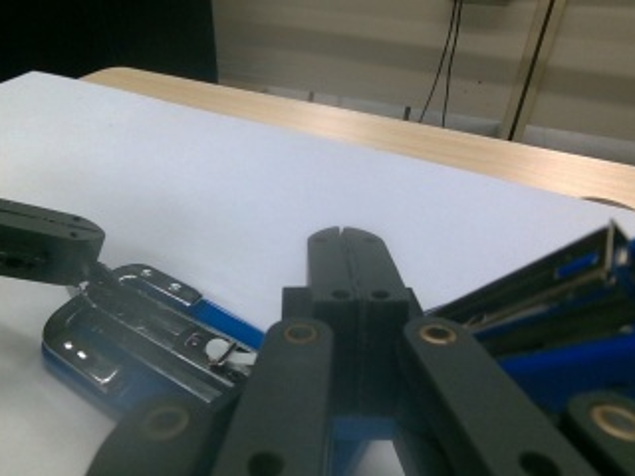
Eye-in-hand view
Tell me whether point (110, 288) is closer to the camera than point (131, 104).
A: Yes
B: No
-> A
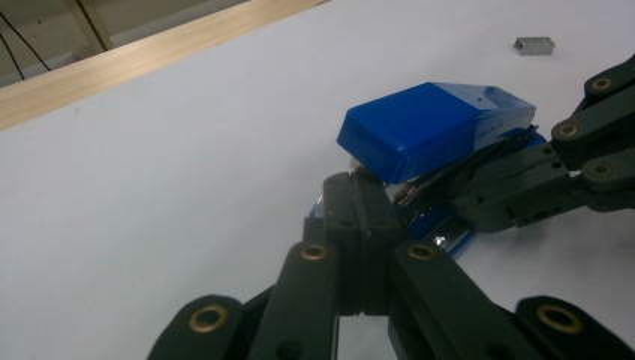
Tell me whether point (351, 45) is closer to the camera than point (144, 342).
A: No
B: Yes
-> A
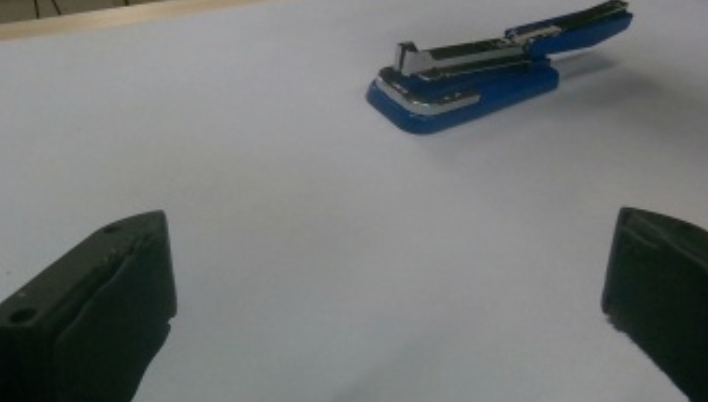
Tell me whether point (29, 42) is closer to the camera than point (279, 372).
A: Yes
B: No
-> B
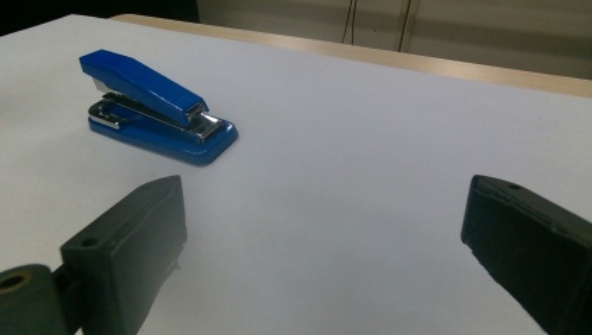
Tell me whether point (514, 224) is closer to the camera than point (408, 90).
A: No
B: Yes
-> B
